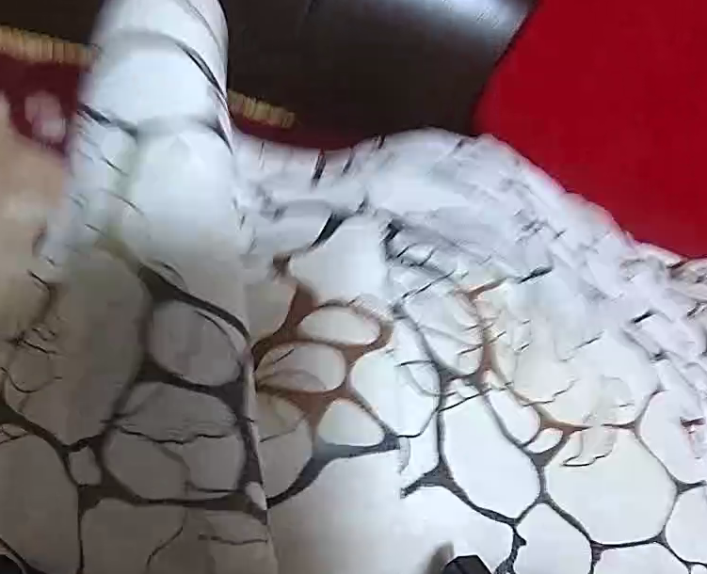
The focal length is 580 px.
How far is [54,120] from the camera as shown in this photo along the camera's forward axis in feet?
0.729

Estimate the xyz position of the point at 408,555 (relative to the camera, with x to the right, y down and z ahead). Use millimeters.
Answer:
(13, 55, 112)

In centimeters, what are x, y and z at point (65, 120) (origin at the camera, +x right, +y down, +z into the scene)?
(-11.9, -7.8, 22.4)

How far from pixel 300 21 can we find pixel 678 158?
250 millimetres

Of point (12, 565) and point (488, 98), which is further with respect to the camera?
point (488, 98)

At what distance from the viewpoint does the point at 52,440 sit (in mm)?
102

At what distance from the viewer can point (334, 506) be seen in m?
0.111

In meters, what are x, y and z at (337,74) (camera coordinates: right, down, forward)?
(-0.004, -0.124, 0.324)

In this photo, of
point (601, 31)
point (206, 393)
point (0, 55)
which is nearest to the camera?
point (206, 393)

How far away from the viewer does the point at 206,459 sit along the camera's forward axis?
0.338 feet

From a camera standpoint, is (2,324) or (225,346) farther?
(2,324)

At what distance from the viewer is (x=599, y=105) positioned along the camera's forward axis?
1.073 feet

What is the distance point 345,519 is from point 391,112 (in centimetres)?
26.8

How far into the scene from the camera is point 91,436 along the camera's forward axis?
103mm

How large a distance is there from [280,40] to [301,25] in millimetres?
16

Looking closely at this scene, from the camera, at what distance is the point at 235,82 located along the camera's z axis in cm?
32.5

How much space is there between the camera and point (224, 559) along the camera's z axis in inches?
3.63

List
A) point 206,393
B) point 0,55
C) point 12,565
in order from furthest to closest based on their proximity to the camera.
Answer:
point 0,55 > point 206,393 > point 12,565

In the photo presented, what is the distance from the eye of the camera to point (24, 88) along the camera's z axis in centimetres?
23.0

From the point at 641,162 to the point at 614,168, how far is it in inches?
0.87

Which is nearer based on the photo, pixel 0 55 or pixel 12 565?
pixel 12 565

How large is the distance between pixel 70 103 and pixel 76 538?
20.7 cm

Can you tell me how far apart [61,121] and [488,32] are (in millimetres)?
239
